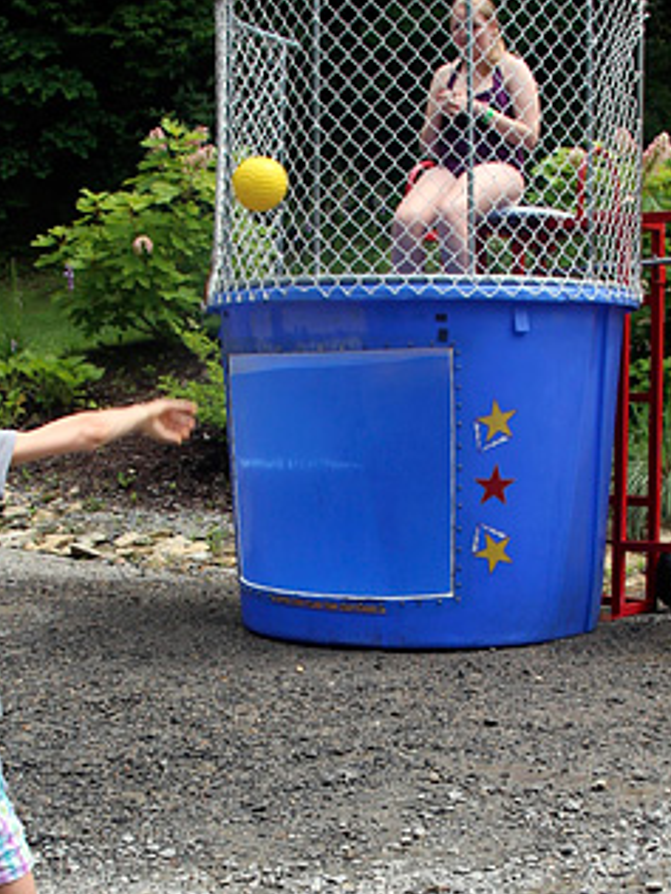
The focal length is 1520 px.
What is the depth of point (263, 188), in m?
5.492
